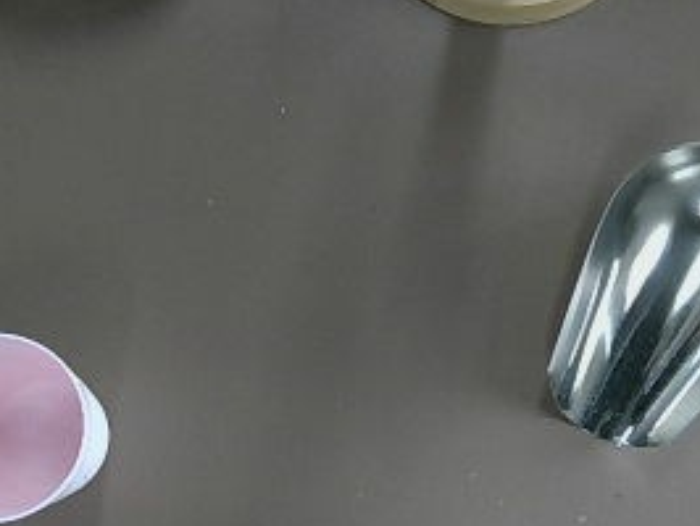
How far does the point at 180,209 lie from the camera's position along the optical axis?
0.597 meters

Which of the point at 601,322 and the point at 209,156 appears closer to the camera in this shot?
the point at 601,322

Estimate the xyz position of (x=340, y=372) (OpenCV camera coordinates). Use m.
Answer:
(-0.004, 0.052, 0.580)

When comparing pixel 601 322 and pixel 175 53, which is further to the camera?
pixel 175 53

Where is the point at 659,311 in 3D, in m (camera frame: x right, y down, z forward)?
(0.143, 0.022, 0.553)

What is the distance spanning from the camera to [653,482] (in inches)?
22.21

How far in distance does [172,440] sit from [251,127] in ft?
0.509

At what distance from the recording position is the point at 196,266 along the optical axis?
59.1 cm

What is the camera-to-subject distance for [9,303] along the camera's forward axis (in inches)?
23.29

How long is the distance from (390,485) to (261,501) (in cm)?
6.1

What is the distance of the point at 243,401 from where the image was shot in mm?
579

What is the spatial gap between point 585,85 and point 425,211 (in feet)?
0.334

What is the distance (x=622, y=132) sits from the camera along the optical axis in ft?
1.954

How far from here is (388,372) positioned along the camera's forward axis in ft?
1.899

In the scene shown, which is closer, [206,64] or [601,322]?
[601,322]

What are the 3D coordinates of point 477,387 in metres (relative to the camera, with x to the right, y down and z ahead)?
(0.061, 0.060, 0.576)

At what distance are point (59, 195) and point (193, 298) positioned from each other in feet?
0.265

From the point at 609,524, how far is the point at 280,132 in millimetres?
246

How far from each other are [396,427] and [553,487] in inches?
3.17

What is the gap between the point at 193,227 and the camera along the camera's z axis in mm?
595

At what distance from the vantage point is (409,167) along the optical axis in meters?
0.596
